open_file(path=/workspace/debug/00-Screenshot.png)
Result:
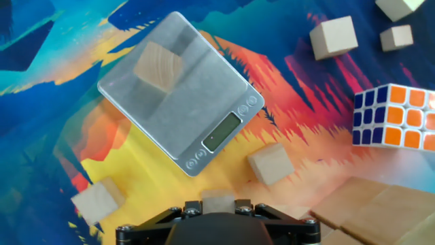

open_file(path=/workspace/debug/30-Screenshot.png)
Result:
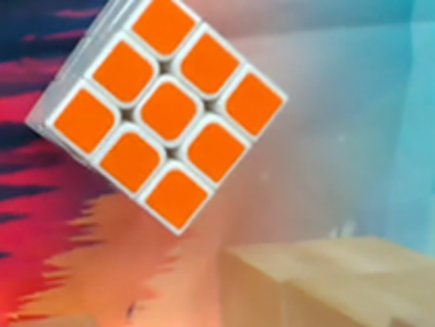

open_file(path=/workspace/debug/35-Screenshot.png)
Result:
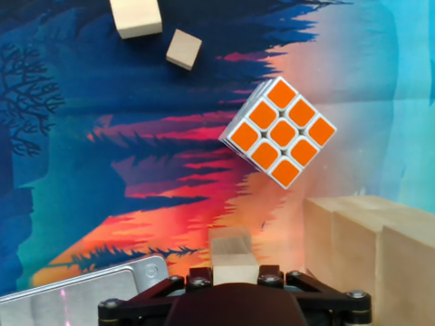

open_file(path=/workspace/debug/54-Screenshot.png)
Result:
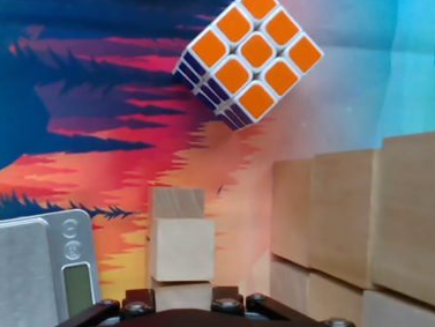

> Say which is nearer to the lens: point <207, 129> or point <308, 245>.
Point <308, 245>.
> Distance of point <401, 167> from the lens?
8.1in.
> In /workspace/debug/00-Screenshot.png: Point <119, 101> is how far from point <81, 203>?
3.7in.
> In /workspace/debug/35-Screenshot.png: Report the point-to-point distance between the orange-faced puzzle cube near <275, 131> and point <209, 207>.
3.6in.
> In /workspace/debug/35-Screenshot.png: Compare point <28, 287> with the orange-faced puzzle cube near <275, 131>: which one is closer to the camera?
The orange-faced puzzle cube near <275, 131>.
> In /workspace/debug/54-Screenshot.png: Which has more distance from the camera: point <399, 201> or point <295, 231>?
Point <295, 231>.
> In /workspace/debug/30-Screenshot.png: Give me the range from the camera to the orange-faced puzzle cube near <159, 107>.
11.1in.
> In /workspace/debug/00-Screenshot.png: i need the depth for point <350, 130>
12.7in.
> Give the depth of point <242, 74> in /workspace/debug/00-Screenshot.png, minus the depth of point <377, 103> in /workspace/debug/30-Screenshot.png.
-2.1in.
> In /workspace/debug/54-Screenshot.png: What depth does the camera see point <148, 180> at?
12.6in.
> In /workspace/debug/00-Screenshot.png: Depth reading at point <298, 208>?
12.4in.
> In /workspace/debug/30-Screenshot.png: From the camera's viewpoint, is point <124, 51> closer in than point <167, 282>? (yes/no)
Yes.
